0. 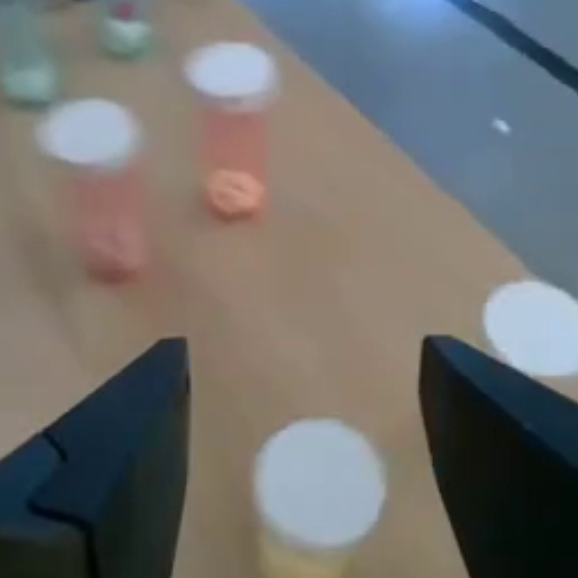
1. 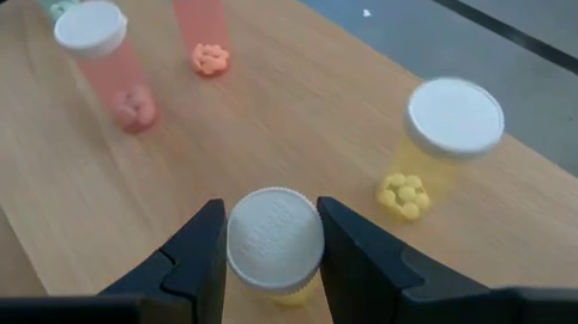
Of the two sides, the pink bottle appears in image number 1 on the left.
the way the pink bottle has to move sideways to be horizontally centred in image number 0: right.
